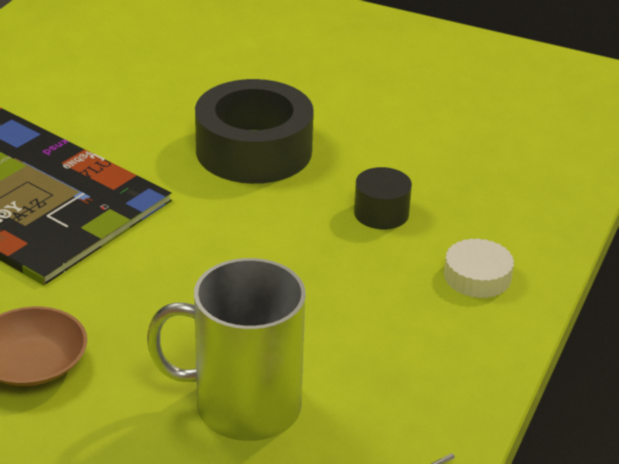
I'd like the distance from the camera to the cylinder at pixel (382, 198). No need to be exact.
1.2 m
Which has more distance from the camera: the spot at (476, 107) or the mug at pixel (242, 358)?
the spot at (476, 107)
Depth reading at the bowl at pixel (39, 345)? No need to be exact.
1.1 m
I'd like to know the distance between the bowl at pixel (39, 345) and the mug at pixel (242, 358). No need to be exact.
0.2 m
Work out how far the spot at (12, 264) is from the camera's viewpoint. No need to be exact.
1.2 m
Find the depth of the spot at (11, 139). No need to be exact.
1.3 m
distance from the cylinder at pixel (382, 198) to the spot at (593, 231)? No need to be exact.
0.2 m
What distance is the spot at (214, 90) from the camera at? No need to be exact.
1.4 m
